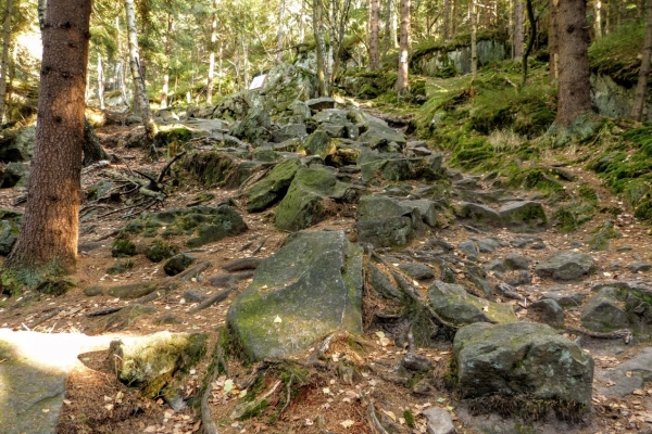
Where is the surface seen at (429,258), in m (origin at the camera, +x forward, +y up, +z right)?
(5.88, -0.56, 1.38)

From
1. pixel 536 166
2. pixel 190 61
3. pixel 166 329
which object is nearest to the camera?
pixel 166 329

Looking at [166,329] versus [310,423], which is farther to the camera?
[166,329]

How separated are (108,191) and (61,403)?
810 cm

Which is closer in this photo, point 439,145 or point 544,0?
point 439,145

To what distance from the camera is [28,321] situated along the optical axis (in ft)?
17.7

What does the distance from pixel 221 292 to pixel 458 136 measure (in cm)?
946

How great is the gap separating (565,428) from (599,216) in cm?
528

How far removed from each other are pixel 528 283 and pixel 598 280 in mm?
821

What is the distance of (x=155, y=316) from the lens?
5.14 m

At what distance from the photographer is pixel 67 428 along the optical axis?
314 centimetres

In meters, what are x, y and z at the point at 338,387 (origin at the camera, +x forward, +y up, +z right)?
(3.47, -1.35, 0.10)

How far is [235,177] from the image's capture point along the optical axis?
10820mm

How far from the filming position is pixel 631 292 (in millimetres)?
4875

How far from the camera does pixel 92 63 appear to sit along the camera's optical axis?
1702 inches

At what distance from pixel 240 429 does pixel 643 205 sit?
22.9 feet

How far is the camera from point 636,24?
11.7 meters

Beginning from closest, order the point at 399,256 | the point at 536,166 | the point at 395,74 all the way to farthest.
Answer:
the point at 399,256 < the point at 536,166 < the point at 395,74

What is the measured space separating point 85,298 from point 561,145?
9.72 meters

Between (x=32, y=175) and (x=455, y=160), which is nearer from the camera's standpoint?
(x=32, y=175)

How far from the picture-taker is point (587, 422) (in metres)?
3.21

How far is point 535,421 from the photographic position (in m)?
3.20

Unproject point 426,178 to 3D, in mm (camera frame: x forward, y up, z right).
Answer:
(9617, 839, 2187)
